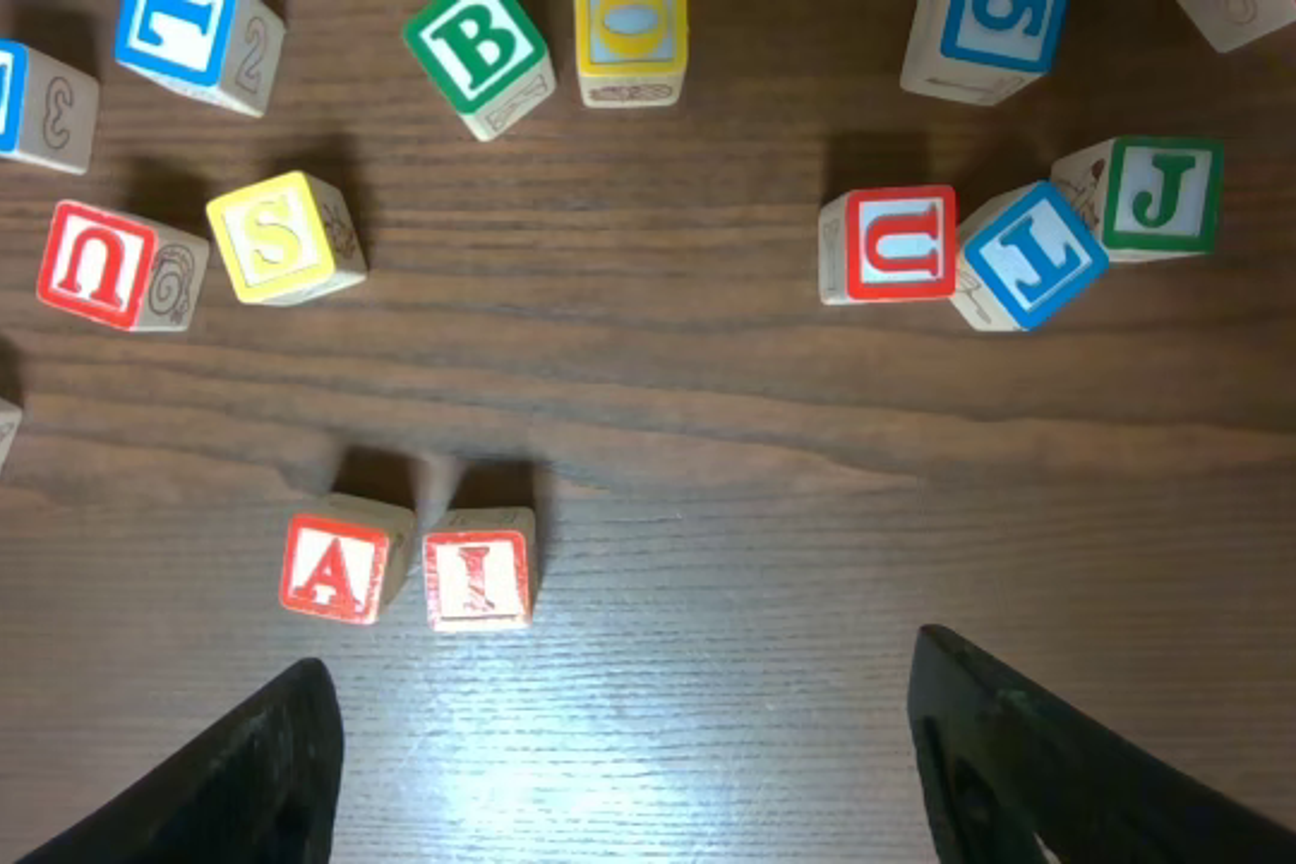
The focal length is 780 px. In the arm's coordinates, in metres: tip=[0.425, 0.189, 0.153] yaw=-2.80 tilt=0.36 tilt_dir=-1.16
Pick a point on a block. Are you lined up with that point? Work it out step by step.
Block: at (3, 99)
Spot straight below the gripper: (618, 503)
Gap right in the image ≈ -0.170 m
Gap up in the image ≈ 0.118 m
Image right, in the arm's axes = (cos(yaw), sin(yaw)) = (cos(-2.80), sin(-2.80)) = (-0.942, -0.335)
Image up, in the arm's axes = (-sin(yaw), cos(yaw)) = (0.335, -0.942)
Move = gap right × image right + gap up × image up = -0.170 × (-0.942, -0.335) + 0.118 × (0.335, -0.942) = (0.200, -0.054) m
Target = tip + move = (0.425, 0.189) + (0.200, -0.054) = (0.625, 0.135) m
Length of the move = √(0.200² + (-0.054)²) = 0.207 m
Lined up (within 0.02 m)? 0.207 ≥ 0.02, so no
